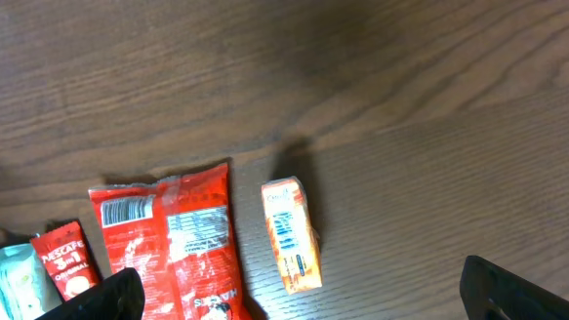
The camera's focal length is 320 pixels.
right or left: where does the red pouch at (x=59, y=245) have to go to get to the orange box at (x=289, y=225)?
right

Would the gripper fingertips undershoot the orange box at (x=289, y=225) given a forward move of 5 cm? (yes/no)
yes

The white barcode label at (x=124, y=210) doesn't move. Which way, right or left, does the orange box at (x=289, y=225) need to travel in the image to reach it?
left

